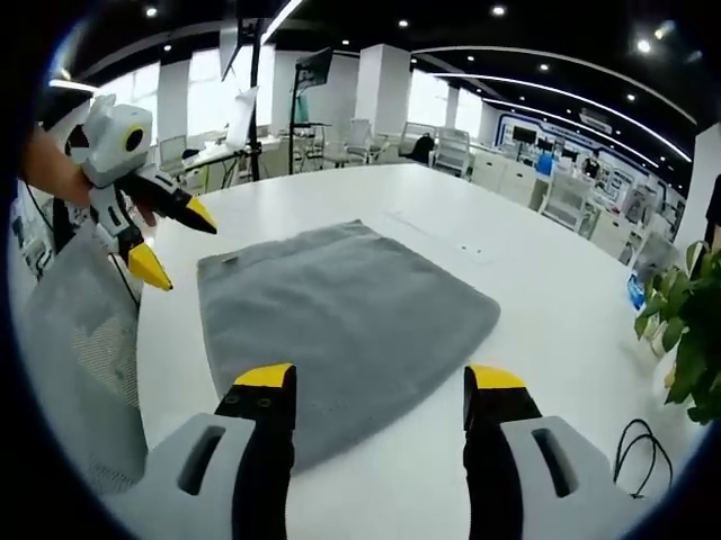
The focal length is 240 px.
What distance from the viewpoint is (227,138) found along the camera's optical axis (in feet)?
2.845

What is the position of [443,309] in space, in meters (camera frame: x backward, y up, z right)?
(-0.313, -0.066, 0.097)

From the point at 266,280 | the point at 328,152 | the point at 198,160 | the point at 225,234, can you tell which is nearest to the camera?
the point at 266,280

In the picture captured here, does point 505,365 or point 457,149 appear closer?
point 505,365

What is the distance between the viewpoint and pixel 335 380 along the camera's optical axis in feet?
0.710

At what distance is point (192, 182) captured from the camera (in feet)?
9.041

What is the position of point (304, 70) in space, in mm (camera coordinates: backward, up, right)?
(-1511, 1681, -597)

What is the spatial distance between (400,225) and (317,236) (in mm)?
190

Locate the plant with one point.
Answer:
(687, 338)

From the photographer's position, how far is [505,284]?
1.234ft

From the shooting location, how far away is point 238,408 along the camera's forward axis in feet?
0.192

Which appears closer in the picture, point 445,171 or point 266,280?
point 266,280

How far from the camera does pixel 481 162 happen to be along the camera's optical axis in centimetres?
244.5

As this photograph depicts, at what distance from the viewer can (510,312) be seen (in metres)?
0.317

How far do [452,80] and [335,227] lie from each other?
7.058 meters

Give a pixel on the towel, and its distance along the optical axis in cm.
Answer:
[338, 309], 29.7 cm

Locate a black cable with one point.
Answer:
(639, 438)

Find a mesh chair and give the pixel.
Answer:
(68, 338)

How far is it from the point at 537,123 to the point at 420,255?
7835 millimetres

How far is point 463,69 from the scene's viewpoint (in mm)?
4055

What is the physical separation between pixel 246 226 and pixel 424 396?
0.481 m
